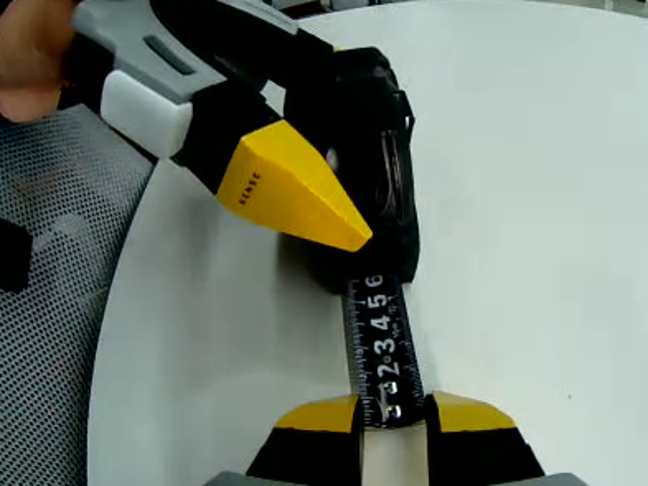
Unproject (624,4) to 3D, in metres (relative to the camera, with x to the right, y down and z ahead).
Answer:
(3.174, -2.710, 2.074)

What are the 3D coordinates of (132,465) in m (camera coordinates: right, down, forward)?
(-0.100, 0.108, 0.128)

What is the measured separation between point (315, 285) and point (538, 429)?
0.12 metres

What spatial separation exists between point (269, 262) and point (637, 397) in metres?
0.19

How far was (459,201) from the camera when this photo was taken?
0.565ft

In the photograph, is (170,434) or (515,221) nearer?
(170,434)

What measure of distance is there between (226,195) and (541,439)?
0.469 ft

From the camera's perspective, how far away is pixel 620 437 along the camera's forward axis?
8.5 cm

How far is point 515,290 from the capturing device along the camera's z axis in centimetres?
13.7

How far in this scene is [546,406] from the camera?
10.5cm

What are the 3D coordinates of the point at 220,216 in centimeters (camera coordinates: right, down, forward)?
(-6.4, -1.5, 20.7)

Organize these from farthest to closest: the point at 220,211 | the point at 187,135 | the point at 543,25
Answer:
the point at 543,25
the point at 220,211
the point at 187,135

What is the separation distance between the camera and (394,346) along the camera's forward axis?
123 mm

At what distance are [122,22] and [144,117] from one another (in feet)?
0.15

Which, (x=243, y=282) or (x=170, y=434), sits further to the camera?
(x=243, y=282)

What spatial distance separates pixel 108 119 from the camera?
0.321 ft

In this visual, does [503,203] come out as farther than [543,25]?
No

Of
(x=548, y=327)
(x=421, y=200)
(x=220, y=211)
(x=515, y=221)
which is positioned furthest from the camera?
(x=220, y=211)

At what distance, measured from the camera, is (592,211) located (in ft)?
0.48

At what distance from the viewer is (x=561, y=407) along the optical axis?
10.2cm

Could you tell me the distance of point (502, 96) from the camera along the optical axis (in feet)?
0.72

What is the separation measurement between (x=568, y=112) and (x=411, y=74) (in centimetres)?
13.0

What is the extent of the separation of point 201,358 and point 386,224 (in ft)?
0.35
